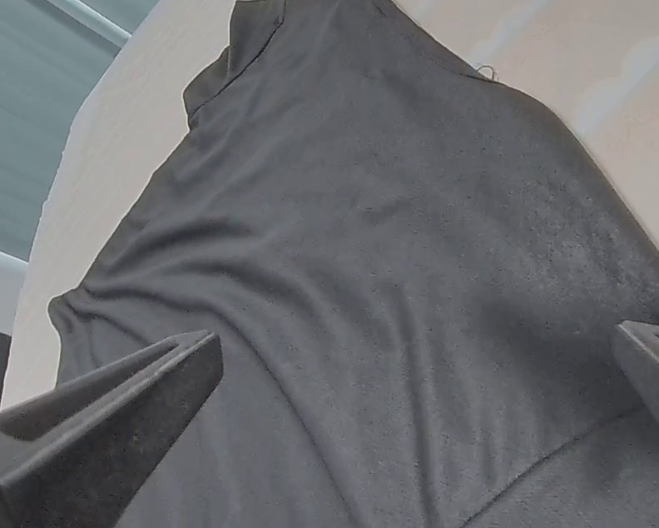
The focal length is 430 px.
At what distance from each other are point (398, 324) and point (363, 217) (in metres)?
0.062

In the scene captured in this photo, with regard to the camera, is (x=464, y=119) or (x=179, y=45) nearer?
(x=464, y=119)

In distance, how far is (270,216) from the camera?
0.289m

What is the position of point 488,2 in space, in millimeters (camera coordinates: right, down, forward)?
(90, -147, 205)

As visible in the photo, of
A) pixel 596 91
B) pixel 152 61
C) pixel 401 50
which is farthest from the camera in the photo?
pixel 152 61

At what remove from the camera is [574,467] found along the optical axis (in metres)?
0.128

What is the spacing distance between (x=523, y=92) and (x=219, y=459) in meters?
0.267

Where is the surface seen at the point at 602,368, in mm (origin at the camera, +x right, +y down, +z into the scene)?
(86, 39, 127)

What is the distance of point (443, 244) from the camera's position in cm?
18.7

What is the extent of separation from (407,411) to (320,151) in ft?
0.538

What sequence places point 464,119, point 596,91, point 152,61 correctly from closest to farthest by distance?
point 596,91, point 464,119, point 152,61

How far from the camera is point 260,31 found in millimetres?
387

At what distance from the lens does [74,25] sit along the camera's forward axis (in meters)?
1.403

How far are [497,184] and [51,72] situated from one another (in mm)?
1973

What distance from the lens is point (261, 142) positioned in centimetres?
32.6

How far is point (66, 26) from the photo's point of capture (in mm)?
1396

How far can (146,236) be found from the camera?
43.1cm

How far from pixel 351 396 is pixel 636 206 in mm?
143

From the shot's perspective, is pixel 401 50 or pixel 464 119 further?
pixel 401 50

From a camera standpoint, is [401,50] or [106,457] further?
[401,50]

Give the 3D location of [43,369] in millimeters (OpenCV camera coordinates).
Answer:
(-442, 186, 646)

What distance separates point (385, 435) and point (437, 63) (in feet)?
0.614

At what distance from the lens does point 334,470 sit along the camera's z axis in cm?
19.8
